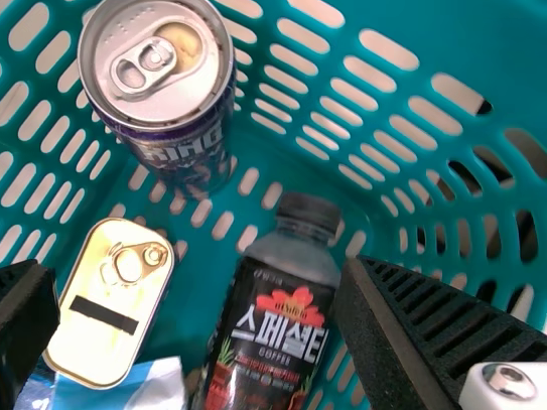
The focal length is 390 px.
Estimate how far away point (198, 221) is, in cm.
28.6
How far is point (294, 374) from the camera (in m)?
0.217
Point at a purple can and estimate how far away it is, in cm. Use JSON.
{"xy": [179, 151], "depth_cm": 15.5}
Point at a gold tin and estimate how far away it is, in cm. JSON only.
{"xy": [109, 301], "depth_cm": 23.8}
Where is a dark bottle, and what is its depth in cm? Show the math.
Pixel: (265, 352)
Edge pixels: (220, 314), (324, 351)
Span in pixels = √((324 − 220)² + (351 − 314)²) = 110 px
Real span ≈ 6.2 cm
Distance = focal length × real span / span in pixels = 390 × 6.2 / 110 = 22.0 cm
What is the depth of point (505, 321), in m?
0.081
